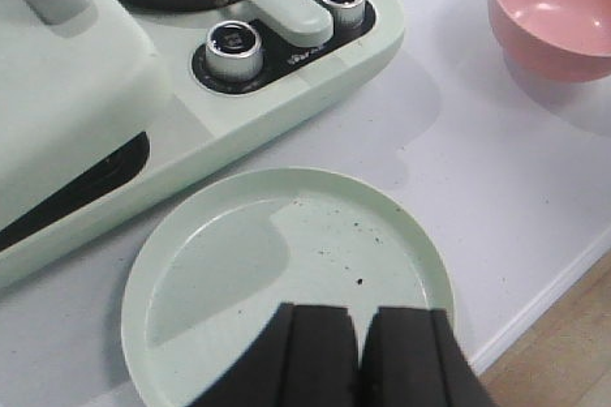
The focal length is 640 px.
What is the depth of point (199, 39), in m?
0.408
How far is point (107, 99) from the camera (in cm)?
29.4
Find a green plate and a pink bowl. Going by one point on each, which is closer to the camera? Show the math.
Green plate: pixel (265, 239), depth ≈ 39.8 cm
Pink bowl: pixel (575, 11), depth ≈ 54.0 cm
Compare the depths: 39.8 < 54.0
Closer: green plate
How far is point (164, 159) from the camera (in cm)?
35.5
